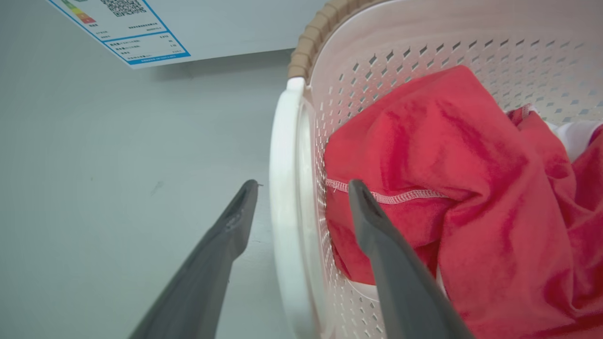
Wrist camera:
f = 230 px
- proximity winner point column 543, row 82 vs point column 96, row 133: point column 543, row 82
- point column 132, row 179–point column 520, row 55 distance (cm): 42.6
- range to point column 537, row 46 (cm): 16.0
